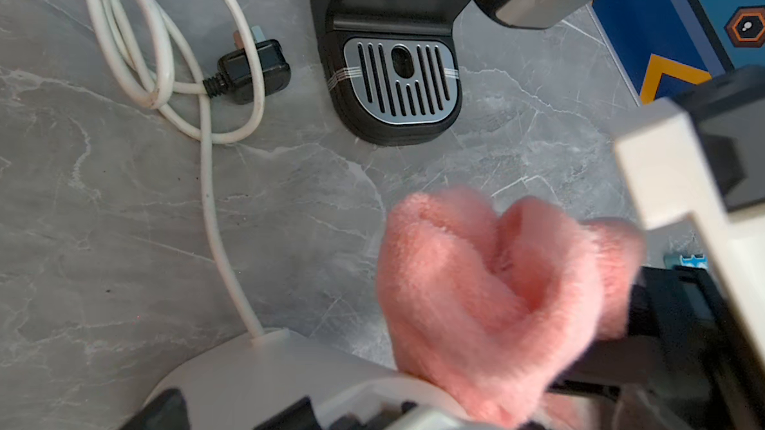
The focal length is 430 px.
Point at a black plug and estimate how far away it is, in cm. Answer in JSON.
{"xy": [232, 80], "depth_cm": 28.4}
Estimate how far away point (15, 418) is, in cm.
22.0
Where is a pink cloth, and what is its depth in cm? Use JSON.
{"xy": [498, 292], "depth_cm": 15.1}
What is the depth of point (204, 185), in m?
0.288
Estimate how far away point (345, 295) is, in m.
0.311
